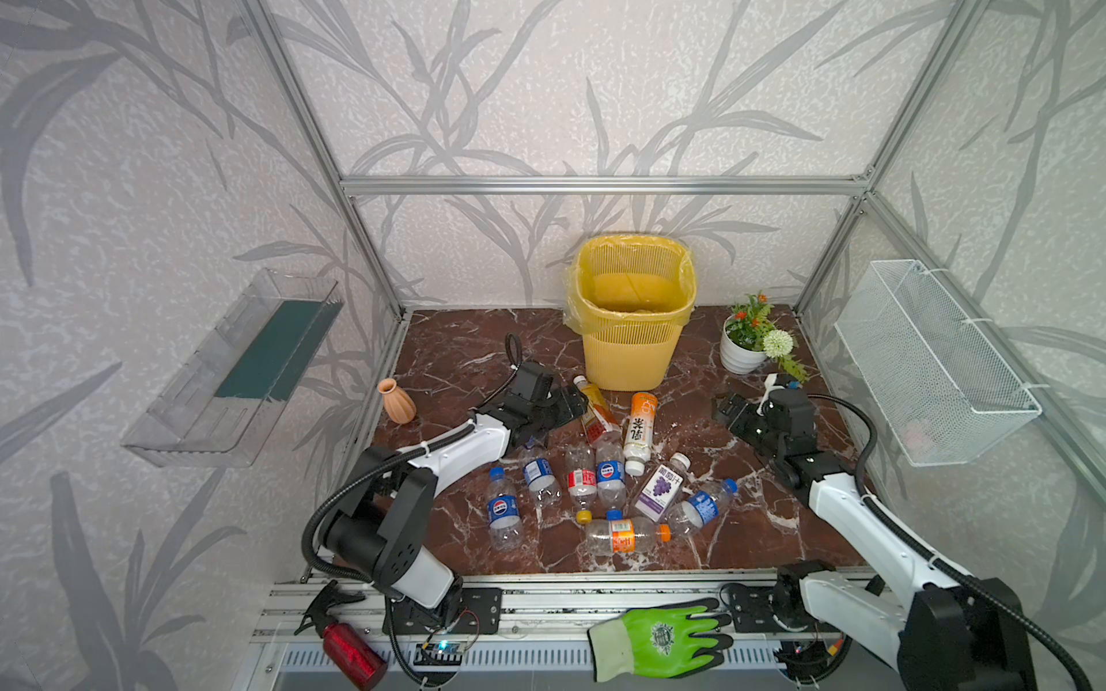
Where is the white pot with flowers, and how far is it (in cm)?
(749, 338), 105.5 cm
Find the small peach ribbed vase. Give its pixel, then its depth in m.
(398, 405), 0.937 m
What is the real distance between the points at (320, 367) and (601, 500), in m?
0.67
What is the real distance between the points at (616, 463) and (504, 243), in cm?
62.0
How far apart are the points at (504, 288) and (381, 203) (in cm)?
37.5
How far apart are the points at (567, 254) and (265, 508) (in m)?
0.83
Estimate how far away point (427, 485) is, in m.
0.46
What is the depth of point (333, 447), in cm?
97.1
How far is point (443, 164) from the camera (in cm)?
94.1
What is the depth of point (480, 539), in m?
0.83
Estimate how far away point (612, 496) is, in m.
0.84
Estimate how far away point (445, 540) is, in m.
0.83
